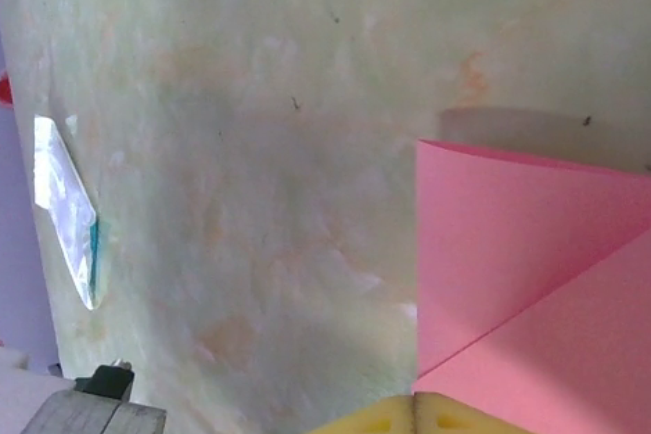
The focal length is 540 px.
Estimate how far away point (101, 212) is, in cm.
33.8
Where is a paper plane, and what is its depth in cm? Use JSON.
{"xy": [608, 291], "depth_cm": 8.8}
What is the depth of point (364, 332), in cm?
15.4
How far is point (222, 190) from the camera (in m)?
0.205
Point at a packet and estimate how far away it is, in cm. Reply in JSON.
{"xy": [68, 208], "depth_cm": 38.1}
